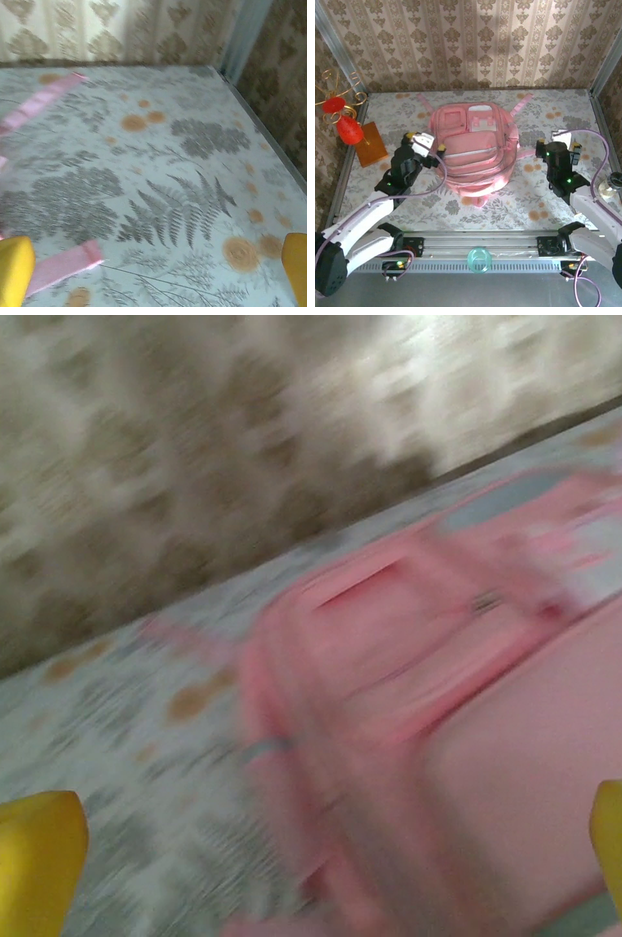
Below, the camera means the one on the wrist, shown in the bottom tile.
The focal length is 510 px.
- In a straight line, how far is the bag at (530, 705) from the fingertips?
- 0.150 m
